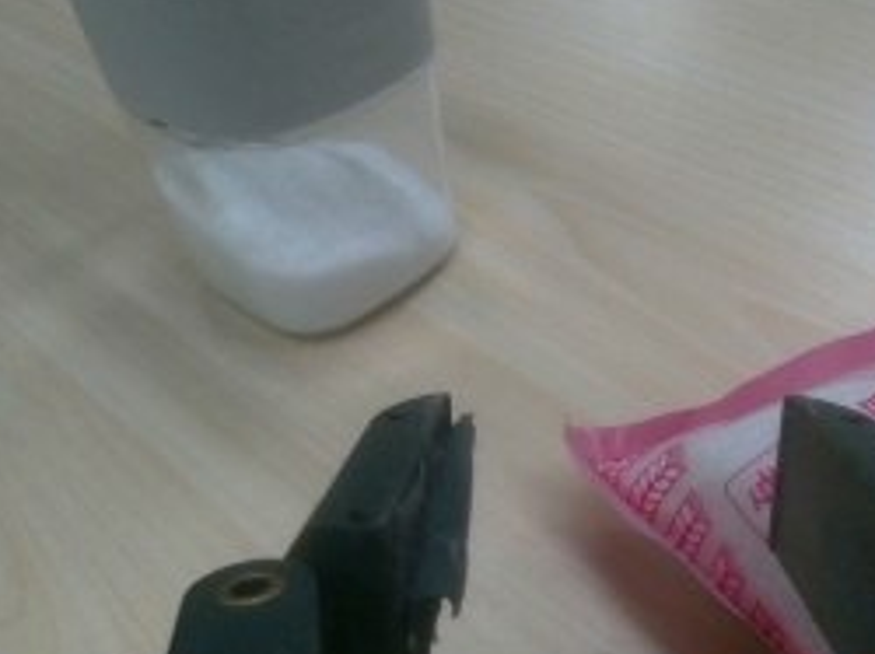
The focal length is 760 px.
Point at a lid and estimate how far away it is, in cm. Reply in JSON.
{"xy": [232, 57], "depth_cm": 15.8}
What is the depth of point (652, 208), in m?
0.27
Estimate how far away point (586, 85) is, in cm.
32.0
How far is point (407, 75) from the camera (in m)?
0.19
